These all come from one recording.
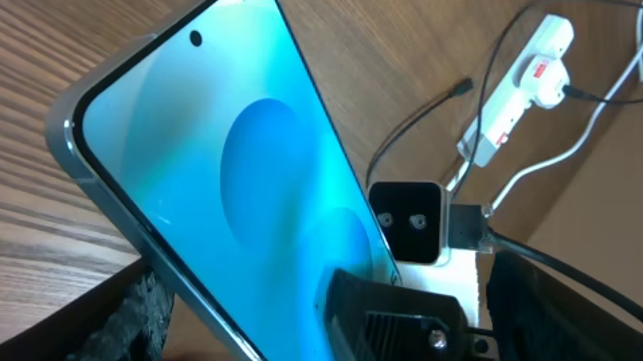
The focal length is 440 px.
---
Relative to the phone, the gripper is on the right.
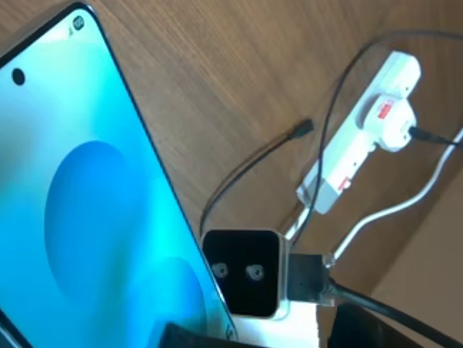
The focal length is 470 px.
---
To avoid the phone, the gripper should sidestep right.
